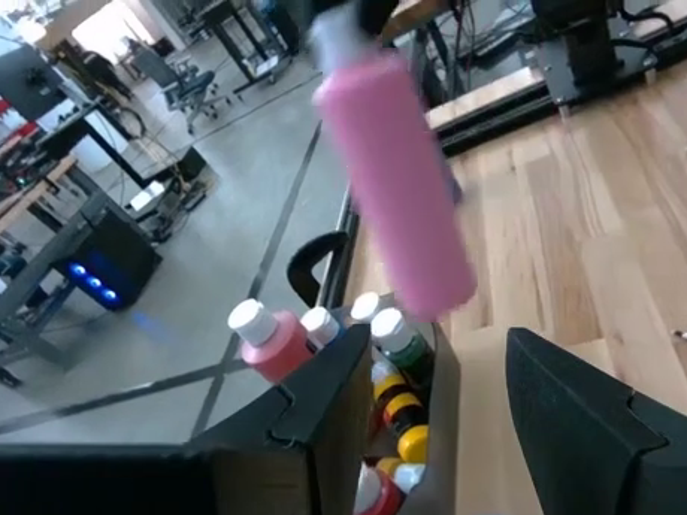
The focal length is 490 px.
**Question:** Does moving the white cap near (253,321) a short way to the left in the image take it farther from the pink bottle near (366,96)?
**Answer:** Yes.

**Question:** If the gripper ignored the item closer to the image's bottom edge, which of the pink bottle near (366,96) or the white cap near (253,321) would it pick?
**Answer:** The pink bottle.

**Question:** If the white cap near (253,321) were nudged slightly to the right in the image, would the gap between it and the pink bottle near (366,96) in the photo shrink?
**Answer:** Yes.

